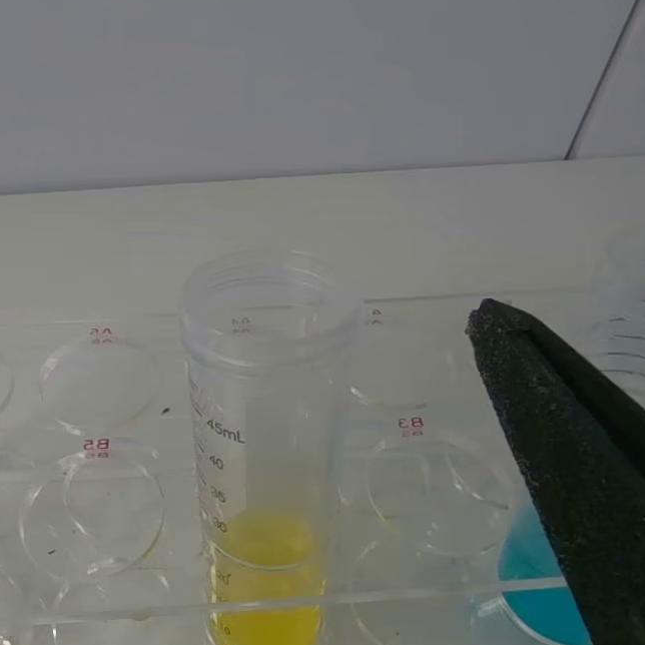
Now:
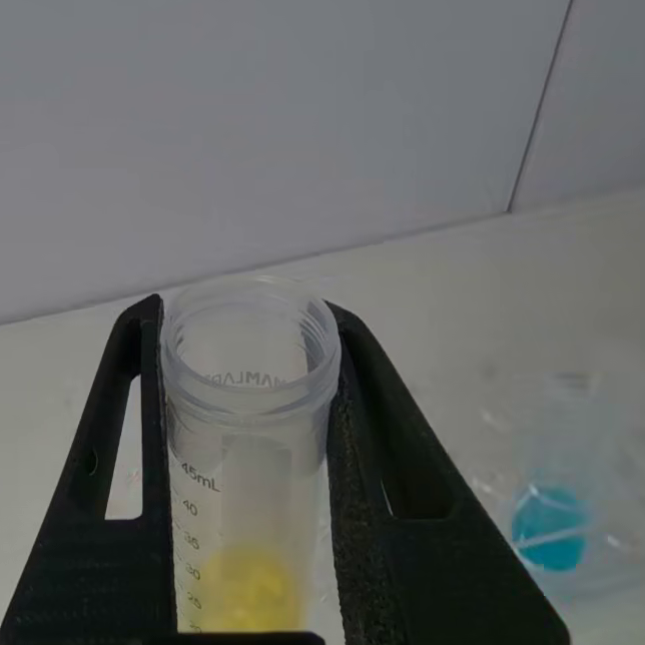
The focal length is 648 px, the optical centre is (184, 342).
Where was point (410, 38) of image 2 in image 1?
out of view
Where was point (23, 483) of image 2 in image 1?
out of view
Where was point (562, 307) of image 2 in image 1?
[625, 275]
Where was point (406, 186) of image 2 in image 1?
[438, 91]
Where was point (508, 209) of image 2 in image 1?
[567, 157]
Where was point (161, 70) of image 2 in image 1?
out of view
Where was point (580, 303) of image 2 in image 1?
out of view
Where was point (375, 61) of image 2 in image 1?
out of view
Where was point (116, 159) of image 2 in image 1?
out of view
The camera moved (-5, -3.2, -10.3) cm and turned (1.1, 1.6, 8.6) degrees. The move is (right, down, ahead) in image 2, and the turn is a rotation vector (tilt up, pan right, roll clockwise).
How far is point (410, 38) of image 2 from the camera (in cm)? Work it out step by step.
In image 1: out of view, so can't triangulate
Depth ≈ 36.0 cm
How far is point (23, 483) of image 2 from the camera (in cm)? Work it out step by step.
In image 1: out of view, so can't triangulate
Depth ≈ 35.7 cm
